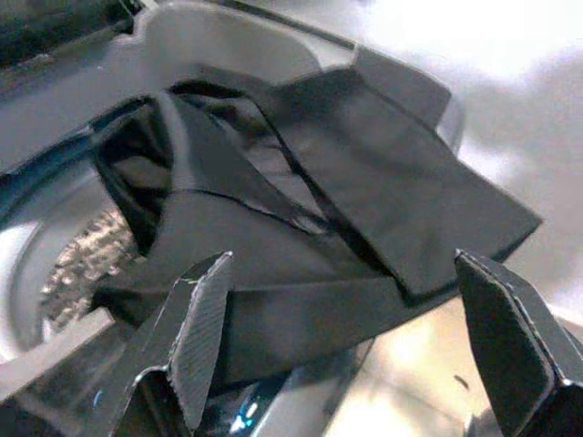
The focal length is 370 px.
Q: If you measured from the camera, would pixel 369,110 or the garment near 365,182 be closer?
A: garment near 365,182
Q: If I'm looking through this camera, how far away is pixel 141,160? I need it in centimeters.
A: 23.3
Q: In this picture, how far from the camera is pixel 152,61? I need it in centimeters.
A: 42.9
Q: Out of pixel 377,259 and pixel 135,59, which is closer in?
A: pixel 377,259
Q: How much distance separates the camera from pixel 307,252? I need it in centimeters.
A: 15.9
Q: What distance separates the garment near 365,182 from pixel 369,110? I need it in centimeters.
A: 7.8
